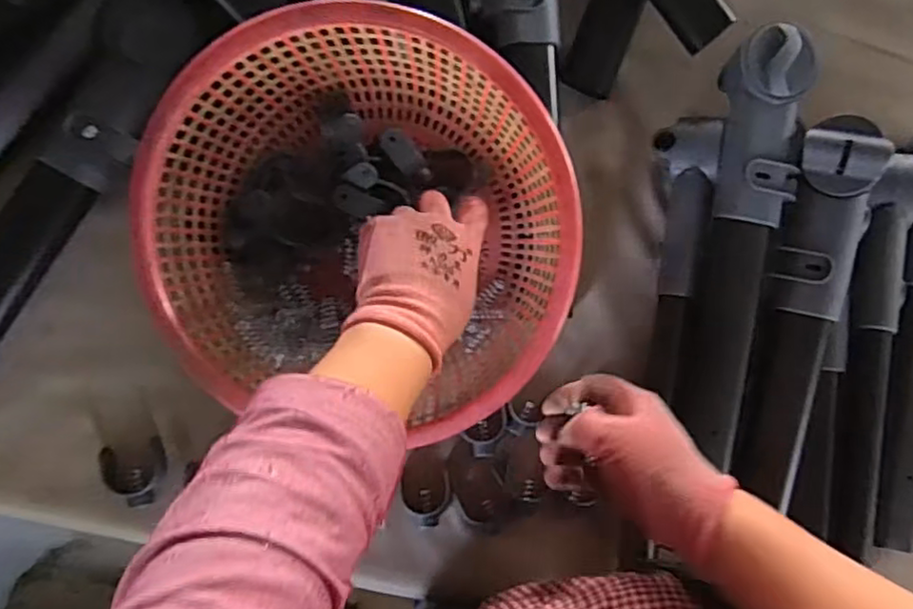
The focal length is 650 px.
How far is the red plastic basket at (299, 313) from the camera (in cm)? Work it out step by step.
Endpoints: (129, 223), (583, 223)
Physical span ≈ 33.8 cm
Span in the image = 583 - 129 = 454 px
Distance from the camera = focal length · physical span / span in the image = 650 · 33.8 / 454 = 48.4 cm
